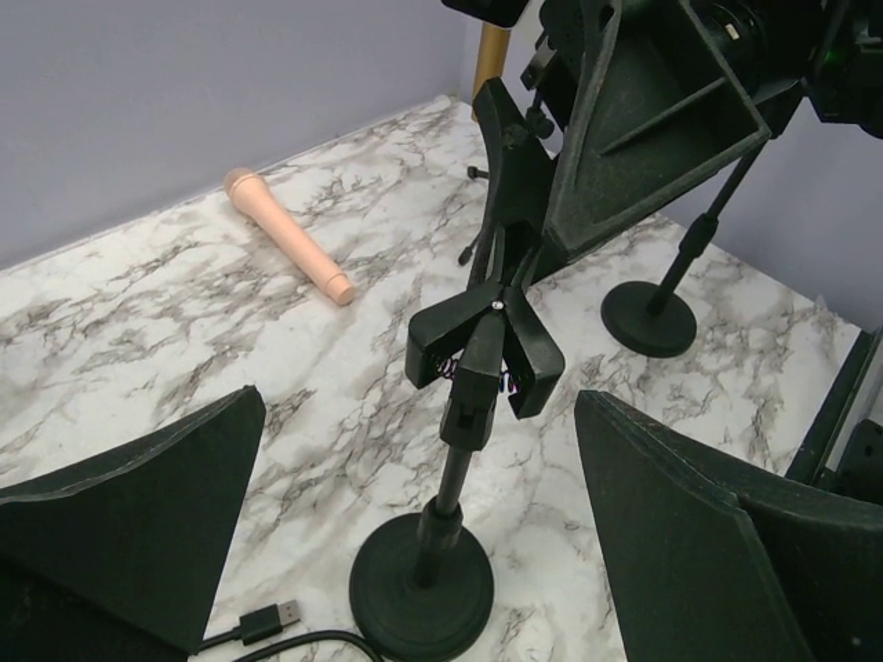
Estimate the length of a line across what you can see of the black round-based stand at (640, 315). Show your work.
Physical size ≈ 10.8 cm
Endpoints: (605, 298), (692, 341)
Apparent size = √((692 - 605)² + (341 - 298)²) = 97 px
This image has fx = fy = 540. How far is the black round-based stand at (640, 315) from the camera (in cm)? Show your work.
Distance = focal length · physical size / apparent size = 540 · 10.8 / 97 = 60.1 cm
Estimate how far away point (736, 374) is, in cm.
59.7
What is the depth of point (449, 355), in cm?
18.0
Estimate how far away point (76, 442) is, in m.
0.452
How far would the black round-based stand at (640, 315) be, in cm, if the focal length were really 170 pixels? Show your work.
Distance = focal length · physical size / apparent size = 170 · 10.8 / 97 = 18.9 cm
